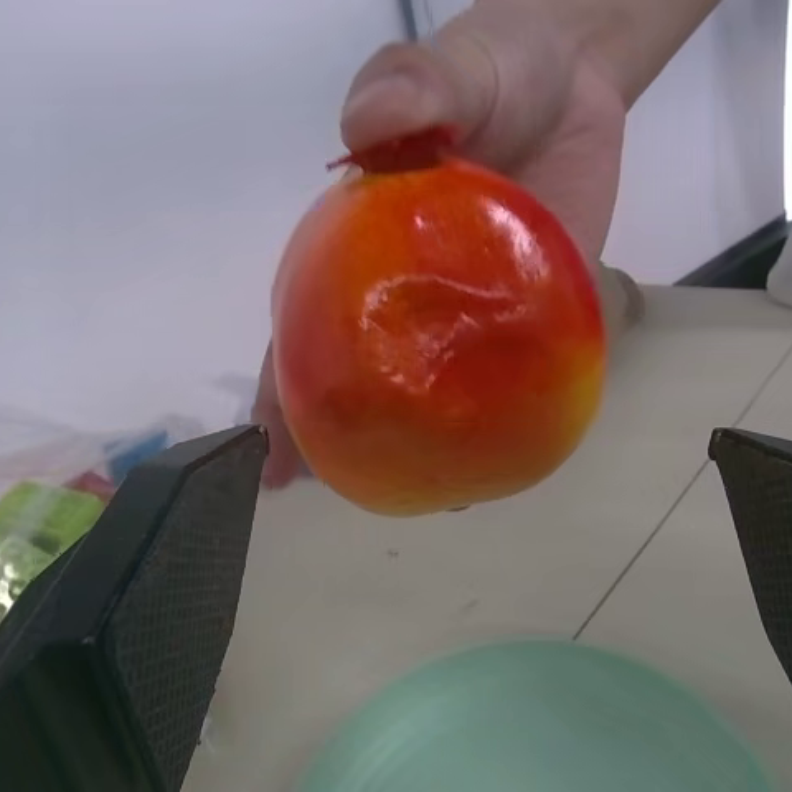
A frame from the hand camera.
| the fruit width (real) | 0.05 metres |
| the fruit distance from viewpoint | 0.10 metres |
